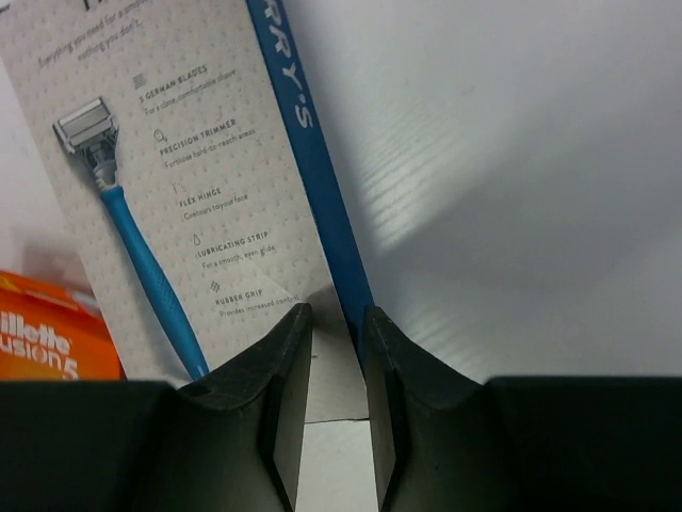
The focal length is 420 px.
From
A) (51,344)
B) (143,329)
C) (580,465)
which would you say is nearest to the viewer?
(580,465)

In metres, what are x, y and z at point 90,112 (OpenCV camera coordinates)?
(-0.091, -0.052, 0.151)

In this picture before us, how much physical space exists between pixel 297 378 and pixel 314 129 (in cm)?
8.5

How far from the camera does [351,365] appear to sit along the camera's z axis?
0.495 ft

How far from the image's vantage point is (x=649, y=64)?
0.13 m

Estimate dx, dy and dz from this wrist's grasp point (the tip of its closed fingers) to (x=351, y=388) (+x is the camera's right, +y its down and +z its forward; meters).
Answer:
(0.007, 0.030, 0.004)

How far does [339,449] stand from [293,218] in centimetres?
11.9

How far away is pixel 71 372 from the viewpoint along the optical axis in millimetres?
209

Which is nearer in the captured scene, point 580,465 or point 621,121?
point 580,465

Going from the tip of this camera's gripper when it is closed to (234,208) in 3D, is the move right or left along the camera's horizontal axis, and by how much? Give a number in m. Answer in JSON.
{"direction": "left", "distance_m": 0.033}

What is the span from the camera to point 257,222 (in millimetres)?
143

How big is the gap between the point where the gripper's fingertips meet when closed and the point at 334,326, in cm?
0.7

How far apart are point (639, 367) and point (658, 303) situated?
24 mm

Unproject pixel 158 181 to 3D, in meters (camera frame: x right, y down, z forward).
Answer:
(-0.065, -0.026, 0.150)

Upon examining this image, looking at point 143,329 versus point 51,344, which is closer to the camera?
point 143,329

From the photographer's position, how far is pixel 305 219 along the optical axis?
13.9 cm

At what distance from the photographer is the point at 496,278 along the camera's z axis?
15.7 centimetres

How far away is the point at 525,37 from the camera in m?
0.14

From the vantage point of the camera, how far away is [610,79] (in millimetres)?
132

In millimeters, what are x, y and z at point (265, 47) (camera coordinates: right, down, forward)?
(-23, -64, 129)

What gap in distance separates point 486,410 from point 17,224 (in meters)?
0.28

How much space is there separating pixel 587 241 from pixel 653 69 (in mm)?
56

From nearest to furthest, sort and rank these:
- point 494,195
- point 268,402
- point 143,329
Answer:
point 268,402 → point 494,195 → point 143,329

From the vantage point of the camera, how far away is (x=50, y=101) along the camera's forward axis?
6.13 inches

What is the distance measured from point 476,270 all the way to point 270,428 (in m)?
0.11

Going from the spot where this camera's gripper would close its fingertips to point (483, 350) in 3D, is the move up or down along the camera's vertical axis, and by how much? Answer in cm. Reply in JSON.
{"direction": "down", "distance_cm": 1.9}

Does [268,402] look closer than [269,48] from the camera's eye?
Yes
